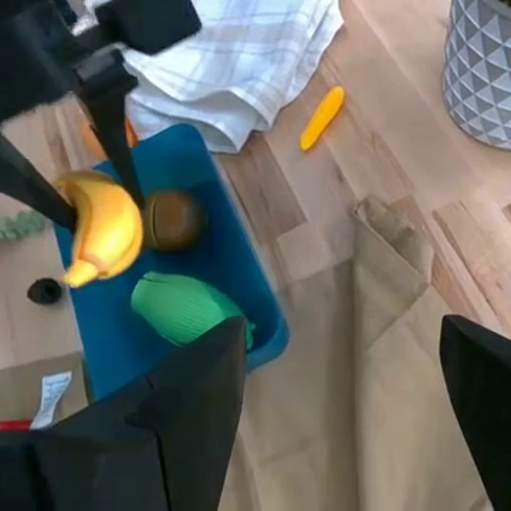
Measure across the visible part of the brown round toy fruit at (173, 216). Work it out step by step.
Physical size ≈ 4.4 cm
Opposite edges: (173, 192), (173, 250)
Size in the image = 250 − 192 = 58 px
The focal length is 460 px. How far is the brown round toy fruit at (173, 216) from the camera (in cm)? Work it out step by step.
Distance = focal length × physical size / size in the image = 460 × 4.4 / 58 = 34.9 cm
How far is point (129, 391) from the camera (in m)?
0.07
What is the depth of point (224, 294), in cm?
33.4
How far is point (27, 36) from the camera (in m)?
0.18
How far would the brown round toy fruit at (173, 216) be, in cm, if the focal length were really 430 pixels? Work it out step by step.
Distance = focal length × physical size / size in the image = 430 × 4.4 / 58 = 32.6 cm
